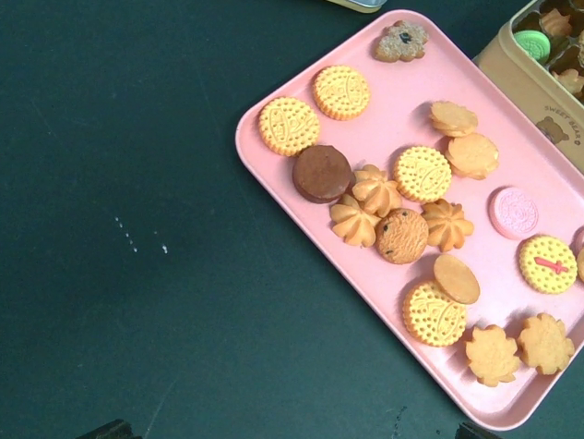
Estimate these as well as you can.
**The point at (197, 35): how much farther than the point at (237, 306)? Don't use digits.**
Two inches

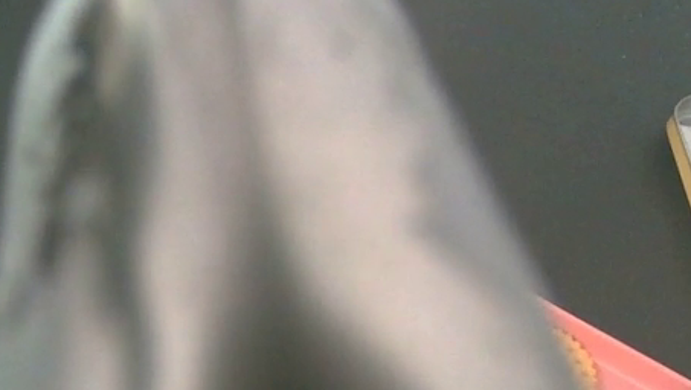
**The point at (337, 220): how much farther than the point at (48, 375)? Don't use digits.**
Two inches

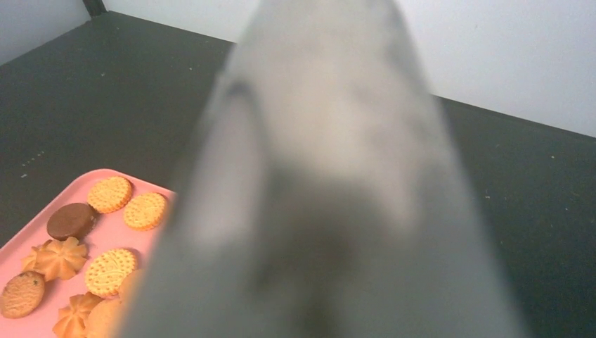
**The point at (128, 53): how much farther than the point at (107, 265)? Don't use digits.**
Eleven inches

